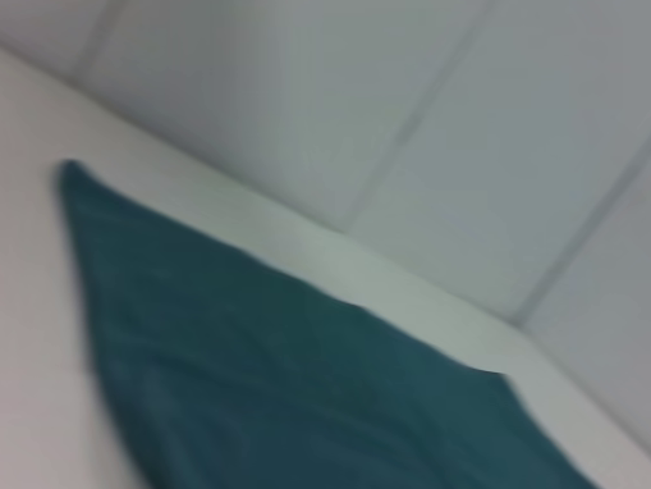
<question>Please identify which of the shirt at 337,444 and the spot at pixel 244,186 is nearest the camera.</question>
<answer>The shirt at 337,444.</answer>
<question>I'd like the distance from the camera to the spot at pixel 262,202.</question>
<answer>Approximately 99.3 cm.</answer>
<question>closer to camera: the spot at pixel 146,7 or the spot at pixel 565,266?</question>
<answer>The spot at pixel 146,7.</answer>
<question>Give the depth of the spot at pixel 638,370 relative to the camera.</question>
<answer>Approximately 111.8 cm.</answer>
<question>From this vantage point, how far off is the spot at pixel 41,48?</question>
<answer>Approximately 87.7 cm.</answer>
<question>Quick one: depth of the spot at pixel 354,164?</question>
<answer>Approximately 107.1 cm.</answer>
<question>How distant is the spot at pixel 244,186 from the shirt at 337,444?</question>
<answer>Approximately 57.8 cm.</answer>
